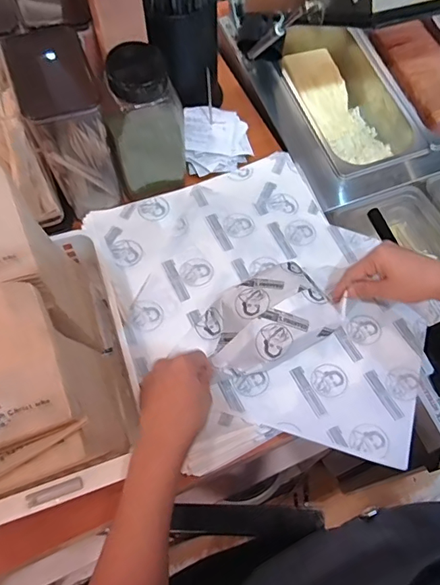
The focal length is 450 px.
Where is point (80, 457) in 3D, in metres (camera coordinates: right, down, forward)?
(-0.118, 0.141, 0.385)

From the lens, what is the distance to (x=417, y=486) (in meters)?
1.255

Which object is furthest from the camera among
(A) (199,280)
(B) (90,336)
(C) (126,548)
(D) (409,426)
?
(A) (199,280)

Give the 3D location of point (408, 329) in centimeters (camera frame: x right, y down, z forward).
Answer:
(23.2, 4.7, 53.7)

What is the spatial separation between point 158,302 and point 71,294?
102mm

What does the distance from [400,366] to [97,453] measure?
0.343m

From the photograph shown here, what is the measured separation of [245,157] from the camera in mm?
690

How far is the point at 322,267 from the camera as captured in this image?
588 mm

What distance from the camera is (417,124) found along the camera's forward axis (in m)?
0.724

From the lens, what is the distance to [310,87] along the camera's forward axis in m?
0.810

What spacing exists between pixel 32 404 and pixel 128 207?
0.356 metres

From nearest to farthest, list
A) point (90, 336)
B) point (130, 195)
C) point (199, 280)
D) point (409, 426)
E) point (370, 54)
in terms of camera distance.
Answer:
point (409, 426) < point (90, 336) < point (199, 280) < point (130, 195) < point (370, 54)

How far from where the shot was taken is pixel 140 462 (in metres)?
0.384

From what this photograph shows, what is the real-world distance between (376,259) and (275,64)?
0.441 metres

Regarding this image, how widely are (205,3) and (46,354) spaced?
1.664ft

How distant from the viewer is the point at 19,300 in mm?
375

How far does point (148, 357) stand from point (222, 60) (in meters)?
0.553

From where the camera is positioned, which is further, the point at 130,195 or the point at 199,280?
the point at 130,195

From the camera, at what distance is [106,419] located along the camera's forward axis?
1.501ft

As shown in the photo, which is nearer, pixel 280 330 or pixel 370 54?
pixel 280 330

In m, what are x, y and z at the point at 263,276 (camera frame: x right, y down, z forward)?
(0.053, -0.018, 0.538)

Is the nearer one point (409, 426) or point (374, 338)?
point (409, 426)

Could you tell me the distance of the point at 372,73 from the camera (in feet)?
2.548
